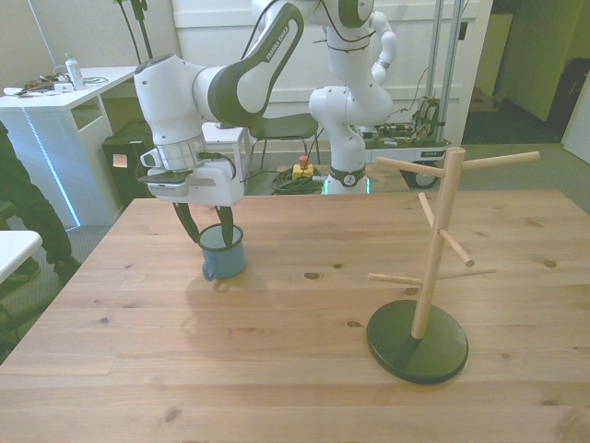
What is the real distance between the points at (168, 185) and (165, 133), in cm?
12.7
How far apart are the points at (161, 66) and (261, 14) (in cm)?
22.2
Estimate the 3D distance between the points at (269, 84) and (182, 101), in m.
0.146
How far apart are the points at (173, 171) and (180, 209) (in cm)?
10.4
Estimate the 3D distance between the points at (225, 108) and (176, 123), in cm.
8.9
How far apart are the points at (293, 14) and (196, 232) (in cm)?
45.7
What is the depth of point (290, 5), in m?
0.640
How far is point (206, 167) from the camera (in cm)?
62.7
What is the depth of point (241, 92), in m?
0.566
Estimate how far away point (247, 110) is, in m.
0.582
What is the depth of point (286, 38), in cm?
63.2
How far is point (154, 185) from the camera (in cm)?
71.3
